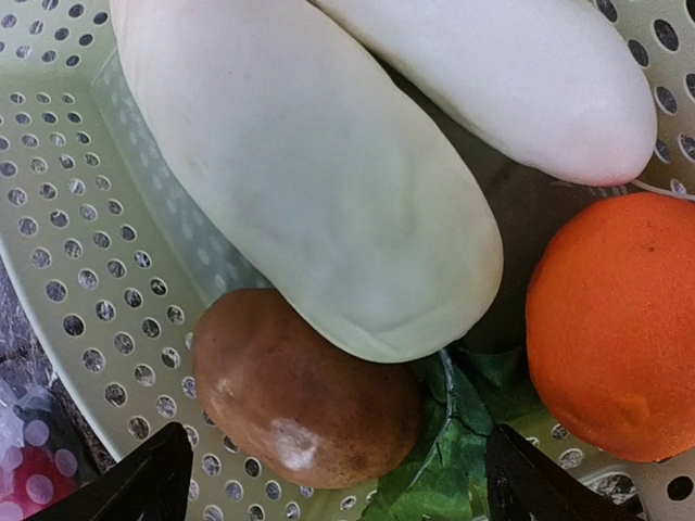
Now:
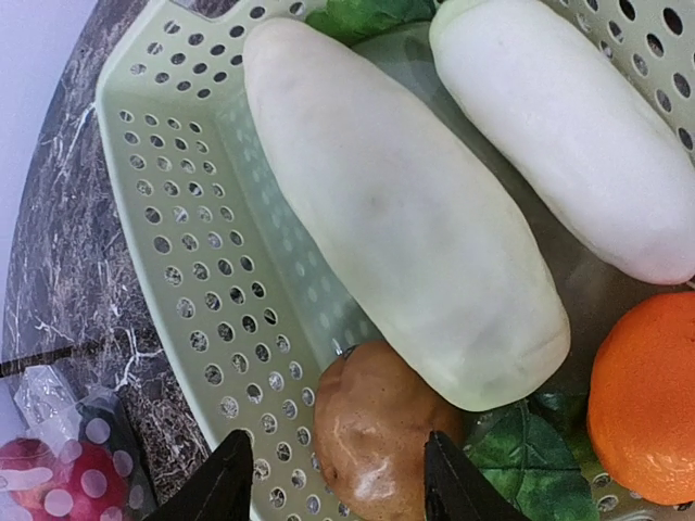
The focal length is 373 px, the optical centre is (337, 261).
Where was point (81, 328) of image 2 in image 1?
[8, 327]
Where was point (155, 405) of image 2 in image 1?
hidden
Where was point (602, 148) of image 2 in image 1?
[496, 19]
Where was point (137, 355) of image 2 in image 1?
hidden
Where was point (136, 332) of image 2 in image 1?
hidden
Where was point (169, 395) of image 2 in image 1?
hidden
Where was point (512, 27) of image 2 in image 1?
out of view
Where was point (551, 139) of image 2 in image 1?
[428, 17]
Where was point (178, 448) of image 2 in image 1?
hidden
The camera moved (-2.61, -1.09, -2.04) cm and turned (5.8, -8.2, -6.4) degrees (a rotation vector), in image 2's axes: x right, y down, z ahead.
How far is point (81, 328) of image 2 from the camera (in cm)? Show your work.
Match in image 1: (8, 327)
Lens distortion: too large to triangulate
Estimated depth ≈ 33.9 cm
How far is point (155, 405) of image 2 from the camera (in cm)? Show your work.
Match in image 1: hidden, so can't triangulate
Estimated depth ≈ 28.3 cm
